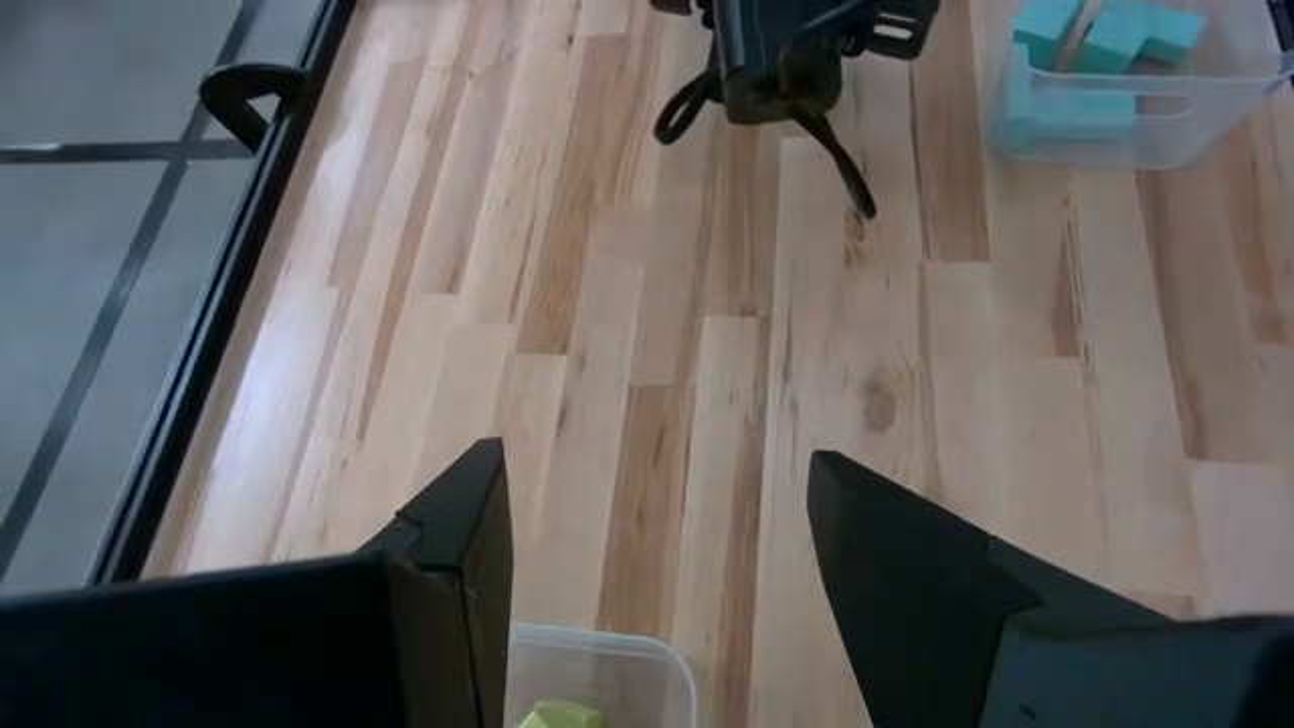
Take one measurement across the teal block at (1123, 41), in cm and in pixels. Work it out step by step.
Physical size ≈ 3.8 cm
Opposite edges: (1084, 41), (1145, 41)
Size in the image = 1145 − 1084 = 61 px
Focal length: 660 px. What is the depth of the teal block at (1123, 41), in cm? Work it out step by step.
Distance = focal length × physical size / size in the image = 660 × 3.8 / 61 = 41.1 cm
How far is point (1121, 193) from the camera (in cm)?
40.8
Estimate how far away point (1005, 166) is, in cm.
43.1
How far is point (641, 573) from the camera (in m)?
0.38
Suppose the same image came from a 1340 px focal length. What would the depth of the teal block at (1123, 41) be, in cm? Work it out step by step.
Distance = focal length × physical size / size in the image = 1340 × 3.8 / 61 = 83.5 cm
